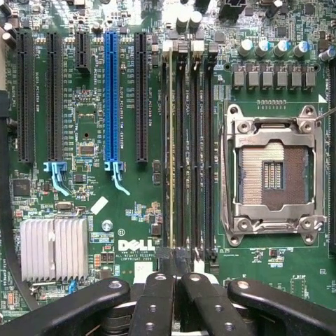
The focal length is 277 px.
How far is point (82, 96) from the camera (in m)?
0.198
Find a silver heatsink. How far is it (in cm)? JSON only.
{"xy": [54, 249], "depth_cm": 19.0}
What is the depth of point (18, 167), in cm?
19.7
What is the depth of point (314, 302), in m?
0.205
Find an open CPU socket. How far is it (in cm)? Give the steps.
Position in the image: (272, 175)
Edges: (271, 117), (273, 233)
Span in pixels = √((273 - 271)² + (233 - 117)²) = 116 px
Physical span ≈ 8.3 cm
Depth = focal length · physical span / span in pixels = 277 · 8.3 / 116 = 19.8 cm
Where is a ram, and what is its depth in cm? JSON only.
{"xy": [171, 140], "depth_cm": 19.0}
